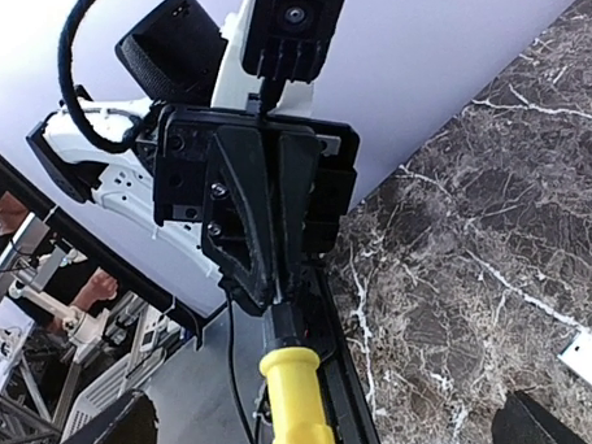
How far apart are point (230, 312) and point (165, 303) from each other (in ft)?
0.435

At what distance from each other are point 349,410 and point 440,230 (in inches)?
9.51

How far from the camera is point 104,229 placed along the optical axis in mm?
743

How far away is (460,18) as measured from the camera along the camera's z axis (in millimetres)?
641

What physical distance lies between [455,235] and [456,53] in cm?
34.2

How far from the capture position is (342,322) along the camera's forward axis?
0.557 meters

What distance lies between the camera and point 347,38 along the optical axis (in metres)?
0.636

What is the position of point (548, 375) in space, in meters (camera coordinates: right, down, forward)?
(0.203, 0.129, 0.308)

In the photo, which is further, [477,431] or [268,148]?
[477,431]

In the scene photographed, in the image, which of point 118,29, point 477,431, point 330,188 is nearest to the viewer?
point 330,188

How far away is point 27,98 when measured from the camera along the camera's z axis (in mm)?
617

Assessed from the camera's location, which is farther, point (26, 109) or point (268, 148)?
point (26, 109)

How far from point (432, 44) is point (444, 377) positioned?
0.514 meters

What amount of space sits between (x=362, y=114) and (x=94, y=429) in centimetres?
66.2

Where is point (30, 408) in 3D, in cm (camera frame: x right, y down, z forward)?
(-217.6, 153.7, 299.7)

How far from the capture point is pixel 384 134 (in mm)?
703

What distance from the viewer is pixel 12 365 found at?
2.931m

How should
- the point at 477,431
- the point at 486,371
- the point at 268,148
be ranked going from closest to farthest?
1. the point at 268,148
2. the point at 477,431
3. the point at 486,371

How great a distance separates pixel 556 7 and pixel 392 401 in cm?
71.9

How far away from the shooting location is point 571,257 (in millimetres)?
358

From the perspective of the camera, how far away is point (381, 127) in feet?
2.289

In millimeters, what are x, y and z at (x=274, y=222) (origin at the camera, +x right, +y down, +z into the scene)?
(-8, 0, 171)

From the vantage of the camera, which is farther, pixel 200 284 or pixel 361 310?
pixel 200 284
